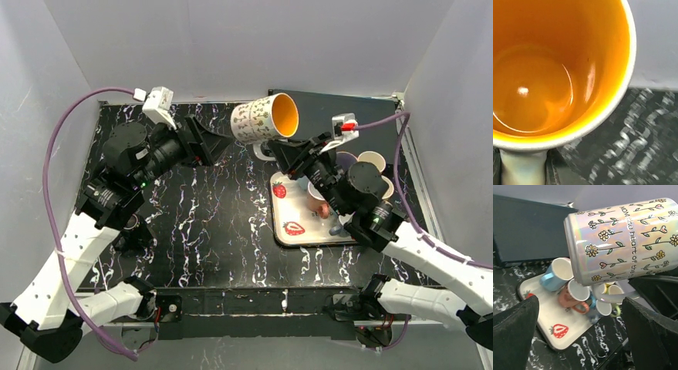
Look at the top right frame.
Q1. Find the depth of the mug at [523, 52].
A1. 0.161 meters

Q2. what is distance of the point at [534, 2] to the camera
A2. 0.134 meters

Q3. Quick one: depth of the point at [600, 87]?
A3. 0.132 meters

Q4. ok so the point at [621, 29] and the point at [666, 150], which one is further away from the camera in this shot
A4. The point at [666, 150]

Q5. quick q: the point at [597, 63] farther from cam than the handle at [522, 174]?
A5. Yes

Q6. I want to know how far the point at [650, 81] is from the camera.
A6. 0.796 meters

